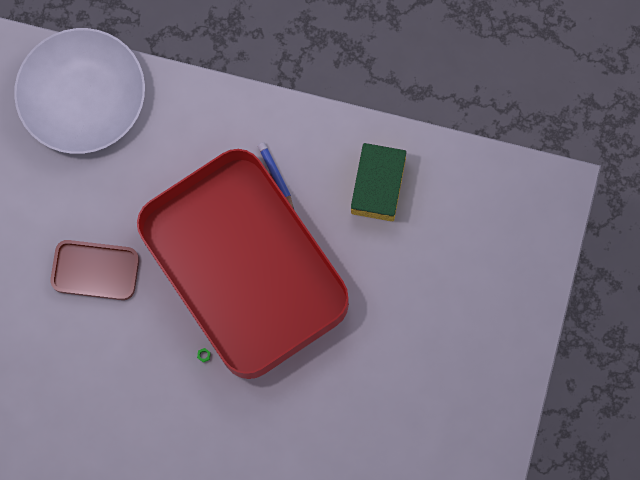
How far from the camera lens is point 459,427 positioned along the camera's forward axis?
224.6 centimetres

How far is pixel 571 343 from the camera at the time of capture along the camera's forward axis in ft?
10.276

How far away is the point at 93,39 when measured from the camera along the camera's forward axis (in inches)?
92.36

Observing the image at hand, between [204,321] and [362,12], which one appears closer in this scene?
[204,321]

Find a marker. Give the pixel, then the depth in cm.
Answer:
(274,171), 231.4 cm

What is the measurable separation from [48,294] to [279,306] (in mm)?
306

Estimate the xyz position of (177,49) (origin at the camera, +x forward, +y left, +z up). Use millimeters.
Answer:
(3271, 267, 358)

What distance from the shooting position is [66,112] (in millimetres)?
2347

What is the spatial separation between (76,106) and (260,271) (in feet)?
1.109

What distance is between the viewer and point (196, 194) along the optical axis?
2.319 m

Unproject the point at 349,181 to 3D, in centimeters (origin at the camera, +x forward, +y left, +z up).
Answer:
(232.0, -3.9, 7.8)

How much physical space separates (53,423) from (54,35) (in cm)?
51.8

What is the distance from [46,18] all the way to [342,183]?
3.826ft

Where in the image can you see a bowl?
(79,90)

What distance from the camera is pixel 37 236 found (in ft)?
7.596

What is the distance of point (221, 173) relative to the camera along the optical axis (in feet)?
7.625

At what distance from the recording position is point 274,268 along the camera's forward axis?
229.4 centimetres

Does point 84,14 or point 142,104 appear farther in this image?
point 84,14
